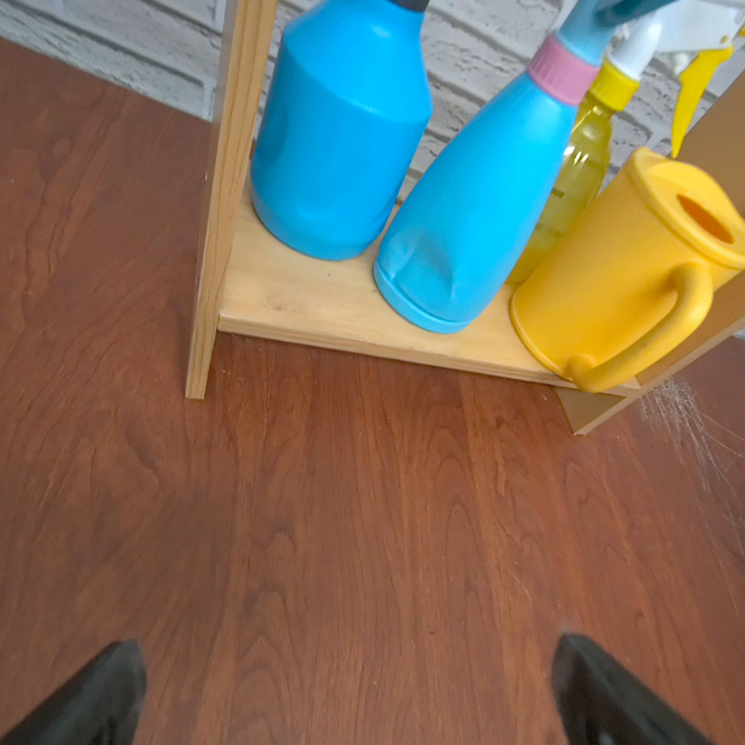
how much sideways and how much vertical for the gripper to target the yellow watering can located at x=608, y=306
16.6 cm to the right; 1.3 cm up.
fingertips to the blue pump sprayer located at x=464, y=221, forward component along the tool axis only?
20.0 cm.
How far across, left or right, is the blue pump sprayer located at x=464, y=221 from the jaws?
6.3 cm to the right.
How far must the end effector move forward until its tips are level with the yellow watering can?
21.9 cm.
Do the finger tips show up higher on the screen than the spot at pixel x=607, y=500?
No.
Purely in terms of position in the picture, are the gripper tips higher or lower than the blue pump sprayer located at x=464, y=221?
Lower.
